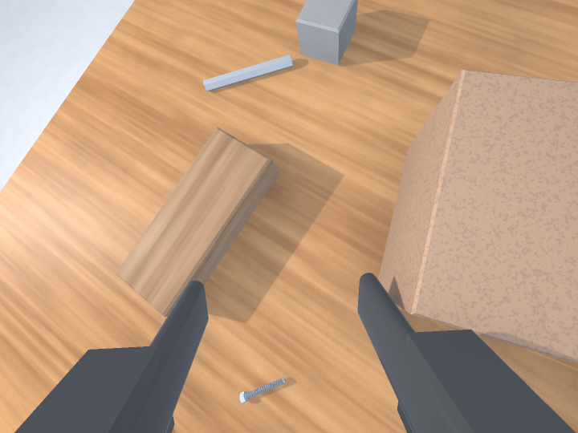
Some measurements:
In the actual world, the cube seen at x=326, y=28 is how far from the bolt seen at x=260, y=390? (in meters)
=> ~0.199 m
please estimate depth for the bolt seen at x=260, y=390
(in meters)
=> That's 0.138 m.
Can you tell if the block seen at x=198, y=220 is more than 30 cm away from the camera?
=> no
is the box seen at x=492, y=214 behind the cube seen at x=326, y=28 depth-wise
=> no
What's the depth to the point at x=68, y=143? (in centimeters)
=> Its depth is about 19.1 cm.
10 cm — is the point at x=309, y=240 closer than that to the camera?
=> no
